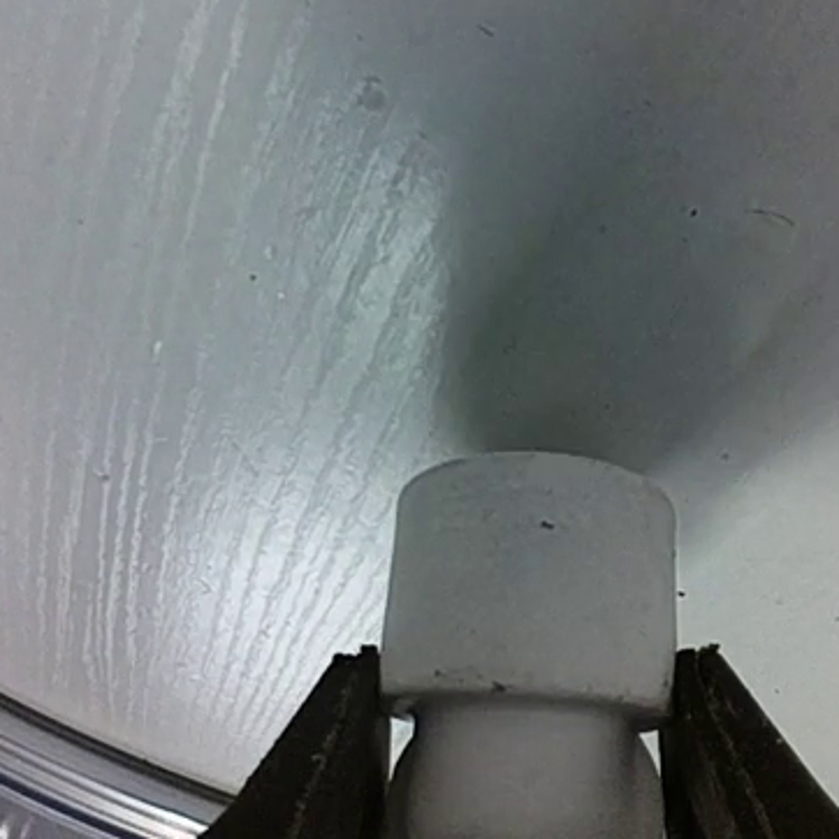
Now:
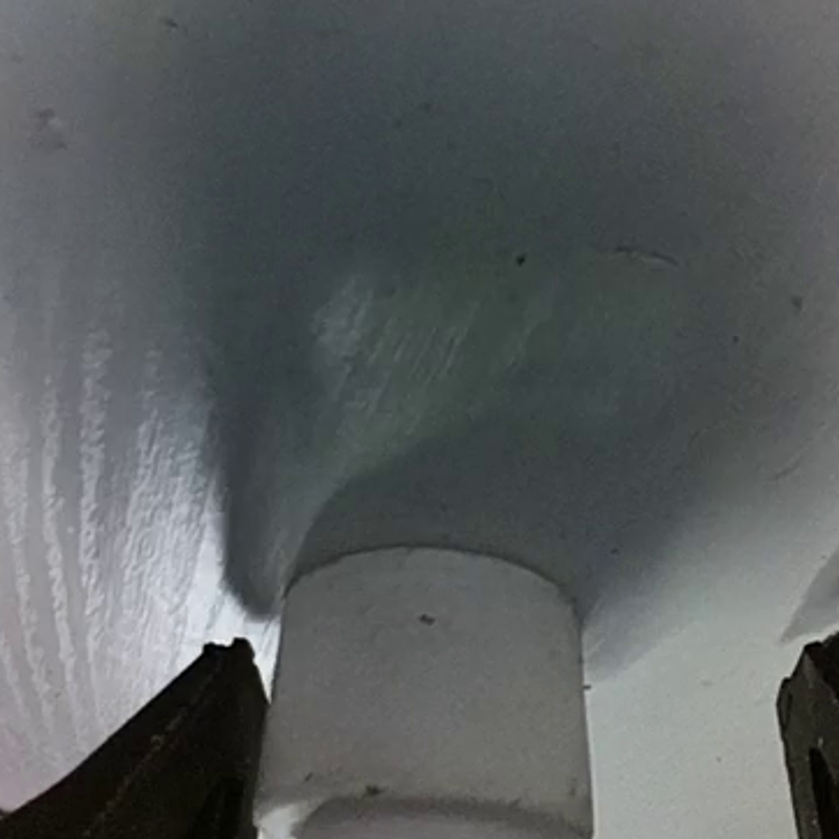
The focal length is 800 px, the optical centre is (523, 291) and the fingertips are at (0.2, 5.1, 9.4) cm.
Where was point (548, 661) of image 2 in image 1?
[652, 565]
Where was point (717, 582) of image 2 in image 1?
[798, 492]
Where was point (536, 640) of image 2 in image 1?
[642, 545]
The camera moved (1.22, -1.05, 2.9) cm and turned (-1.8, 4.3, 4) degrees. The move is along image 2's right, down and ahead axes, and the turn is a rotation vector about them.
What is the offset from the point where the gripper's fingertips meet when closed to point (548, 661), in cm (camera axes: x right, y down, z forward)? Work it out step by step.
In image 1: (652, 565)
Lens distortion: too large to triangulate
Estimated depth ≈ 8.0 cm
Right of the camera ≈ 0.3 cm
Down from the camera ≈ 4.0 cm
From the fingertips = (right, down, depth) - fingertips = (0.3, 4.0, 8.0) - (0.2, 5.1, 9.4) = (0.1, -1.1, -1.4) cm
Between the fingers? maybe
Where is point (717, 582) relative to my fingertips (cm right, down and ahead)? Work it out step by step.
In image 1: (798, 492)
Lens distortion: large, but it has little effect on this depth
With the camera's turn undone = (798, 492) rotated by (1.8, -4.3, -4) degrees = (743, 444)
Disparity in y = 444 - 582 = -138 px
Pixels from centre = 444 - 291 = 153 px
Depth = (focal length × move down - pixels from centre × move ahead) / disparity = (800 × (-1.05) - 153 × 2.9) / (-138) = (-840 - 443.7) / (-138) = -1283.7 / (-138) = 9.3 cm
Right of the camera ≈ 2.4 cm
Down from the camera ≈ 3.6 cm
From the fingertips = (right, down, depth) - fingertips = (2.4, 3.6, 9.3) - (0.2, 5.1, 9.4) = (2.2, -1.5, -0.1) cm
Between the fingers? maybe
